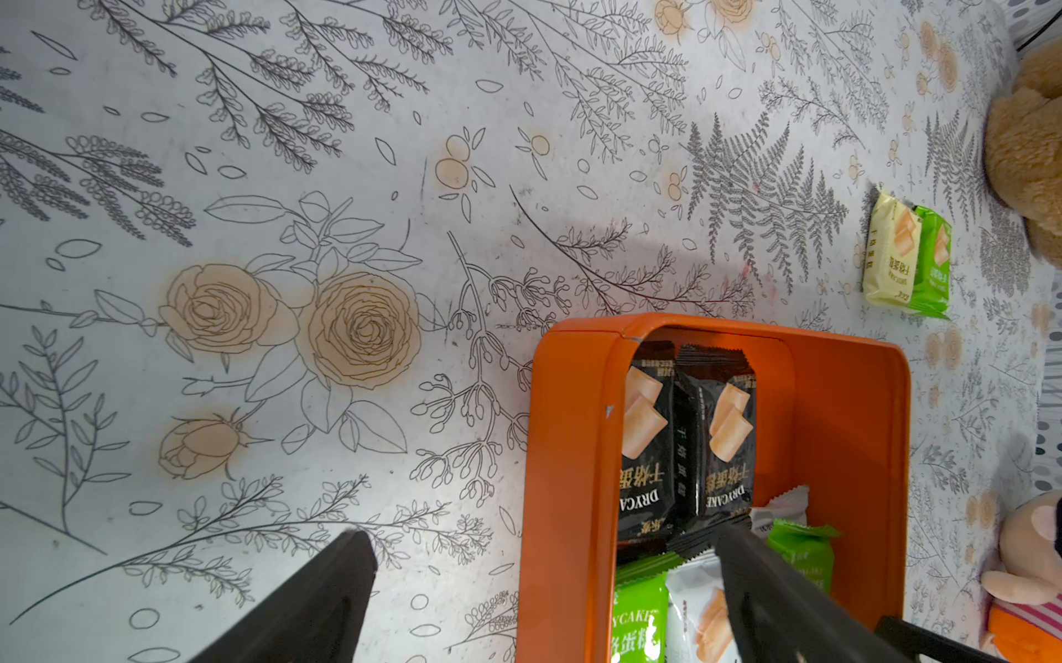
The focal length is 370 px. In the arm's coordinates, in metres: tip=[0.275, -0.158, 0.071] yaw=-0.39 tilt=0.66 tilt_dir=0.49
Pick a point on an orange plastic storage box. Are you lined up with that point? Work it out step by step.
Orange plastic storage box: pixel (831, 383)
Spot straight below the gripper: (467, 469)
Error right in the image ≈ 0.213 m
Error up in the image ≈ 0.025 m
Image right, in the arm's axes = (cos(yaw), sin(yaw)) = (cos(-0.39), sin(-0.39)) = (0.925, -0.380)
Image up, in the arm's axes = (-sin(yaw), cos(yaw)) = (0.380, 0.925)
Move = error right × image right + error up × image up = 0.213 × (0.925, -0.380) + 0.025 × (0.380, 0.925) = (0.207, -0.058) m
New position = tip + move = (0.275, -0.158) + (0.207, -0.058) = (0.482, -0.216) m
Length of the move = √(0.207² + (-0.058)²) = 0.215 m
Lined up (within 0.02 m)? 0.215 ≥ 0.02, so no
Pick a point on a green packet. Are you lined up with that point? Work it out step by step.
Green packet: pixel (798, 542)
Spot straight below the gripper: (467, 469)
Error right in the image ≈ 0.174 m
Error up in the image ≈ -0.054 m
Image right, in the arm's axes = (cos(yaw), sin(yaw)) = (cos(-0.39), sin(-0.39)) = (0.925, -0.380)
Image up, in the arm's axes = (-sin(yaw), cos(yaw)) = (0.380, 0.925)
Move = error right × image right + error up × image up = 0.174 × (0.925, -0.380) + (-0.054) × (0.380, 0.925) = (0.140, -0.116) m
New position = tip + move = (0.275, -0.158) + (0.140, -0.116) = (0.415, -0.274) m
Length of the move = √(0.140² + (-0.116)²) = 0.182 m
Lined up (within 0.02 m)? 0.182 ≥ 0.02, so no
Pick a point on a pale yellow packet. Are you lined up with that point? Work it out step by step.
Pale yellow packet: pixel (894, 238)
Spot straight below the gripper: (467, 469)
Error right in the image ≈ 0.311 m
Error up in the image ≈ 0.118 m
Image right, in the arm's axes = (cos(yaw), sin(yaw)) = (cos(-0.39), sin(-0.39)) = (0.925, -0.380)
Image up, in the arm's axes = (-sin(yaw), cos(yaw)) = (0.380, 0.925)
Move = error right × image right + error up × image up = 0.311 × (0.925, -0.380) + 0.118 × (0.380, 0.925) = (0.333, -0.009) m
New position = tip + move = (0.275, -0.158) + (0.333, -0.009) = (0.608, -0.167) m
Length of the move = √(0.333² + (-0.009)²) = 0.333 m
Lined up (within 0.02 m)? 0.333 ≥ 0.02, so no
